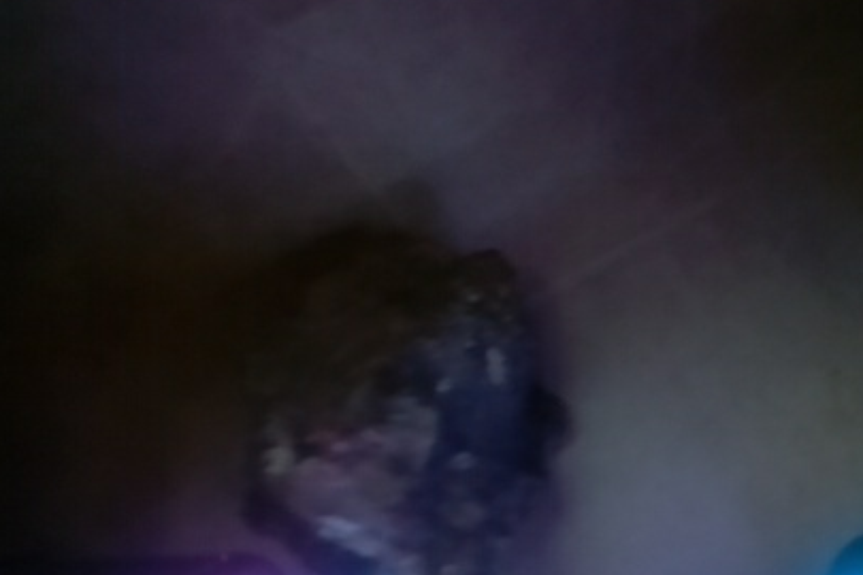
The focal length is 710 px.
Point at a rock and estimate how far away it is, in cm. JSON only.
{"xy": [405, 422], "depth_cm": 6.4}
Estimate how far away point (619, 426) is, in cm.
9.0
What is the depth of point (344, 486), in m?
0.063
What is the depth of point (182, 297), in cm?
8.6
